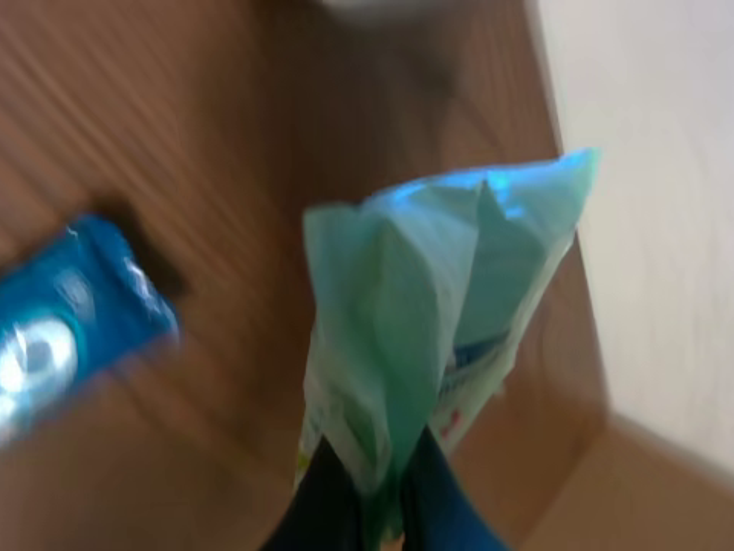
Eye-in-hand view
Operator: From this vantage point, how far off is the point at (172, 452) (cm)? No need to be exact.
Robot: 27 centimetres.
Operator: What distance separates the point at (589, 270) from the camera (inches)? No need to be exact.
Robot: 20 inches.
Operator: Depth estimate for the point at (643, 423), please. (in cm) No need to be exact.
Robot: 68 centimetres.
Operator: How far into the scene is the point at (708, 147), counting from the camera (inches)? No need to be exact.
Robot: 12 inches.
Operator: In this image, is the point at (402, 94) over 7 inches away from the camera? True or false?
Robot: True.
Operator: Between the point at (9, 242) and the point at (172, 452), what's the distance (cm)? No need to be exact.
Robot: 14 centimetres.
